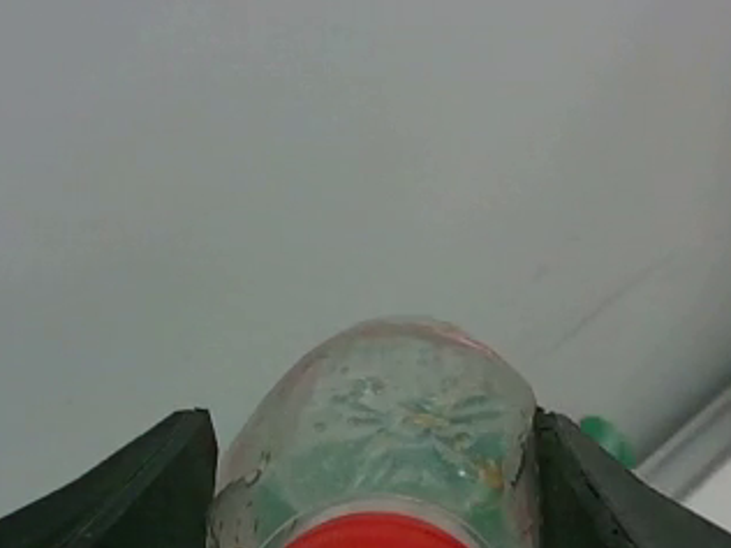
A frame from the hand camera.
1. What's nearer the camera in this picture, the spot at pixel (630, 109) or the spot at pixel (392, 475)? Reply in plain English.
Of the spot at pixel (392, 475) and the spot at pixel (630, 109), the one nearer the lens is the spot at pixel (392, 475).
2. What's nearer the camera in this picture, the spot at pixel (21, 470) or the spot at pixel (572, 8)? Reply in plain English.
Of the spot at pixel (572, 8) and the spot at pixel (21, 470), the one nearer the lens is the spot at pixel (21, 470).
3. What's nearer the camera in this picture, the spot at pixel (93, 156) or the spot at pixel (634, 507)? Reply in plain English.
Of the spot at pixel (634, 507) and the spot at pixel (93, 156), the one nearer the lens is the spot at pixel (634, 507).
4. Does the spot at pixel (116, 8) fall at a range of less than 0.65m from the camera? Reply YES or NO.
YES.
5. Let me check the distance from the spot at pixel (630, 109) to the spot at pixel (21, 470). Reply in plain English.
The distance from the spot at pixel (630, 109) to the spot at pixel (21, 470) is 0.43m.
